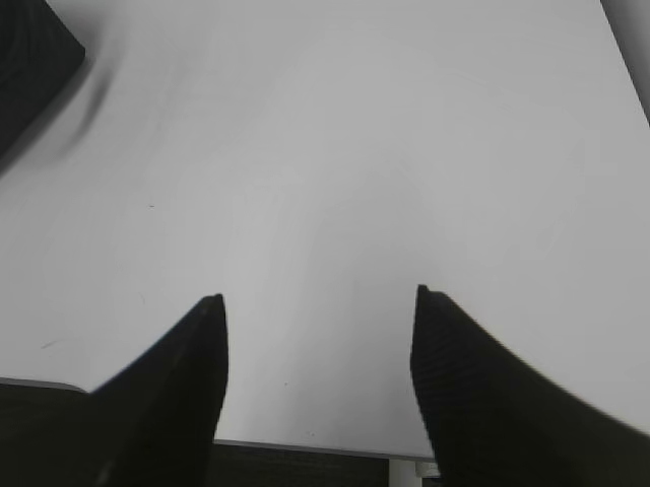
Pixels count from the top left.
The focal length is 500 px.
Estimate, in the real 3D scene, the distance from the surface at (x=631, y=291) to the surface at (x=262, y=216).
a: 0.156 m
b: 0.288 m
b
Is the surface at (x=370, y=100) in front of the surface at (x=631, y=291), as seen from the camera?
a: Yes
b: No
b
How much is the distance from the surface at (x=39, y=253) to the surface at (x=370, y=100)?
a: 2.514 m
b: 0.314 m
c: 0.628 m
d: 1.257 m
b
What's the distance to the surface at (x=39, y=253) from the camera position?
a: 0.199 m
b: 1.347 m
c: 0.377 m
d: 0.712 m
c
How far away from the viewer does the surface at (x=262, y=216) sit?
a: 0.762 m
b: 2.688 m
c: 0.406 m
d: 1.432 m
c
